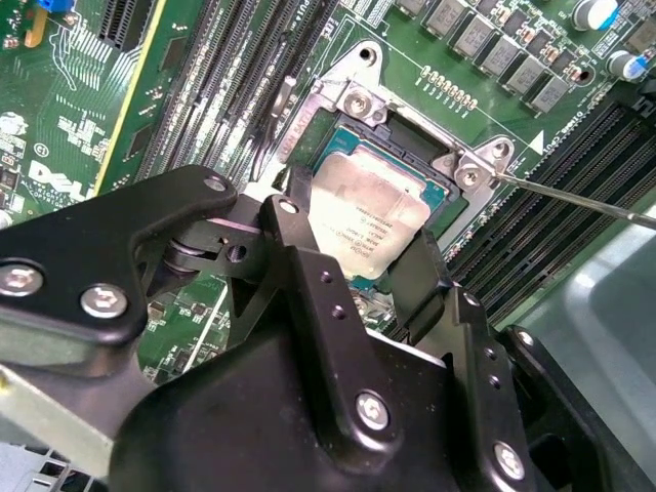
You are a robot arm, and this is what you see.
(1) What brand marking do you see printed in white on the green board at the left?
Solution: Dell
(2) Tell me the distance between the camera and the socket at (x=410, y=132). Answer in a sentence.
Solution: From the lens, the socket at (x=410, y=132) is about 0.139 m away.
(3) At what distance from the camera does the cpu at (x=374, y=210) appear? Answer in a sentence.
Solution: The cpu at (x=374, y=210) lies at roughly 0.144 m from the camera.
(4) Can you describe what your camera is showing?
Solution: A black gripper is reaching over a green computer circuit board, with its fingers around a silver-topped chip at an open socket.
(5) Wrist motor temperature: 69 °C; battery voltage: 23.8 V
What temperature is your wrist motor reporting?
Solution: My wrist motor is reporting 69 °C.
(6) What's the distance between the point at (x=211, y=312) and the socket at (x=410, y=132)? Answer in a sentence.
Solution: The 3D distance between the point at (x=211, y=312) and the socket at (x=410, y=132) comes to 0.117 m.
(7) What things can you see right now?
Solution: A processor, circuit board, memory slots, black gripper
